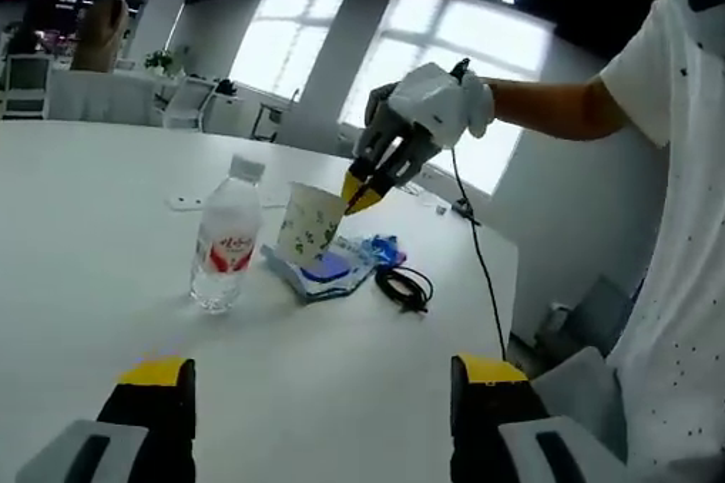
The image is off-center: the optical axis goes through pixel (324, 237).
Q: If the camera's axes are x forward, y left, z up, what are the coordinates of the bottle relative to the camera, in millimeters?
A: (268, 86, 10)
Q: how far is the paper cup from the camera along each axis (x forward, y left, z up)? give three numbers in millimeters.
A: (302, 11, 10)
